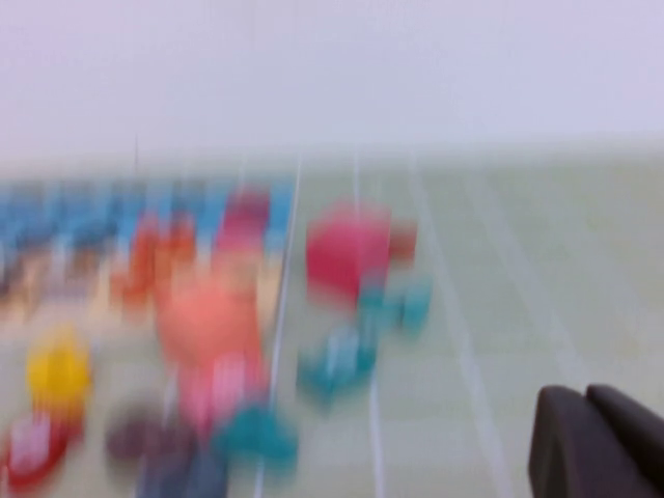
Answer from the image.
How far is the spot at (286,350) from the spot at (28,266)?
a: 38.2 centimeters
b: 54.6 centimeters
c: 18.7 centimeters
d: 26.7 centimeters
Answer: c
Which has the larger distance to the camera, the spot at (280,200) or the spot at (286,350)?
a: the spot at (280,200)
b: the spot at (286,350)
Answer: a
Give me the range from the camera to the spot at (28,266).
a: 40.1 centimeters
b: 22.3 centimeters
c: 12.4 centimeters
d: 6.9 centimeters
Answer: a
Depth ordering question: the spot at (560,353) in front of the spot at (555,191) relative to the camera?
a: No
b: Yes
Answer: b
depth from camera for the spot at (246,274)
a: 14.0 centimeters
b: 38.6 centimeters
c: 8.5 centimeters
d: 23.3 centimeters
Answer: b
